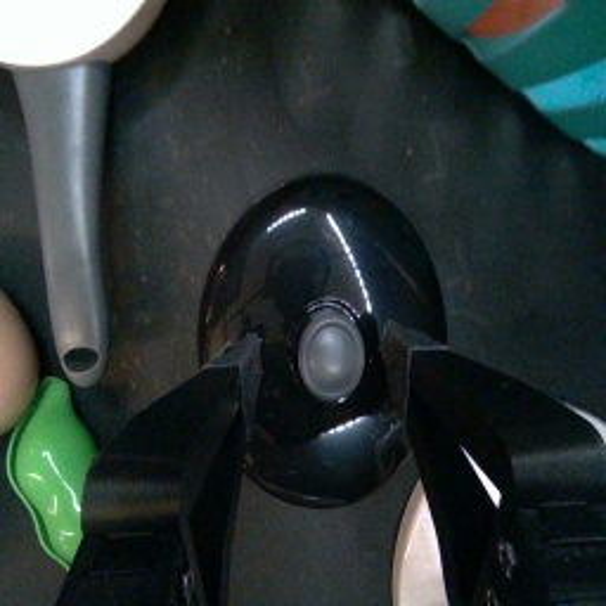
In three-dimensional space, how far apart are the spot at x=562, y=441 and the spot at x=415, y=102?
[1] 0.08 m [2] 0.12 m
2
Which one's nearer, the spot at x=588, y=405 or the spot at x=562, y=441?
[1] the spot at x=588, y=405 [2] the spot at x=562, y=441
2
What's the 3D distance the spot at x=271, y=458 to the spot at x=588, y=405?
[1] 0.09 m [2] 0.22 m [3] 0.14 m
3
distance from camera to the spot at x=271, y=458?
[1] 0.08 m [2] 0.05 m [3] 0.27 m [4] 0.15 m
4
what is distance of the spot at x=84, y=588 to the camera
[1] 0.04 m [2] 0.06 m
2
